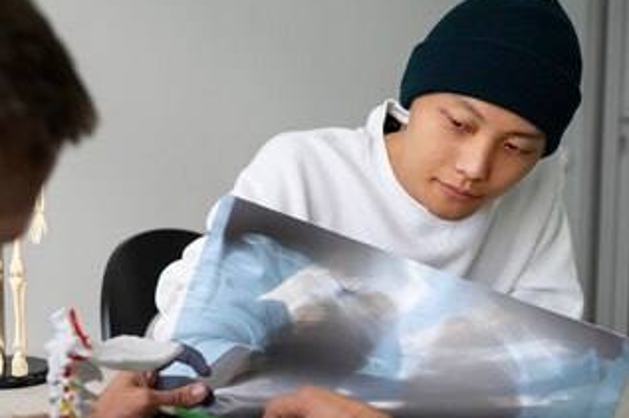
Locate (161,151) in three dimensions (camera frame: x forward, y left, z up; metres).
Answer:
(2.96, 0.43, 0.16)

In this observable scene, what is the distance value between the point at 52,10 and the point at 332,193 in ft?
4.18

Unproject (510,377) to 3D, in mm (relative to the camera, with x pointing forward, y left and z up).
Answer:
(1257, -229, -198)

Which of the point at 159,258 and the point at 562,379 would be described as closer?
the point at 562,379

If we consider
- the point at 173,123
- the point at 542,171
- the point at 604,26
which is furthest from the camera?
the point at 604,26

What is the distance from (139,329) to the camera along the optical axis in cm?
202

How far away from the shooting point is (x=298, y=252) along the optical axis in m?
1.40

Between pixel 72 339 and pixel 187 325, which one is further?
pixel 187 325

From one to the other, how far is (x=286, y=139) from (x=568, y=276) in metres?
0.53

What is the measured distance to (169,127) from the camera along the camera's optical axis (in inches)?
117

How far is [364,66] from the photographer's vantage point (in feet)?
11.5

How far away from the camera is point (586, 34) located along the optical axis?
420 centimetres

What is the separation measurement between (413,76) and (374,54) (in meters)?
1.88

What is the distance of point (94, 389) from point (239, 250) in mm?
268

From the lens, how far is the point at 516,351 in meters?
1.27

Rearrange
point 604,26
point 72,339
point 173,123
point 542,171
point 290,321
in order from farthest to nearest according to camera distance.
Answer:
point 604,26
point 173,123
point 542,171
point 290,321
point 72,339

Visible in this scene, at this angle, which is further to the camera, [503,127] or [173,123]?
[173,123]

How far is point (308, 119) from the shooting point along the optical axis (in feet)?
10.9

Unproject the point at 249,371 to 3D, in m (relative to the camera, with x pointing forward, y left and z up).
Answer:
(1.32, 0.08, -0.20)

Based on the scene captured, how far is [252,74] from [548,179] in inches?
56.7

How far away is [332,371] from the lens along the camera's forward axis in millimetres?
1295

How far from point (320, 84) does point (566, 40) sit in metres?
1.82

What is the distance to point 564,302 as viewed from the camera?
180cm
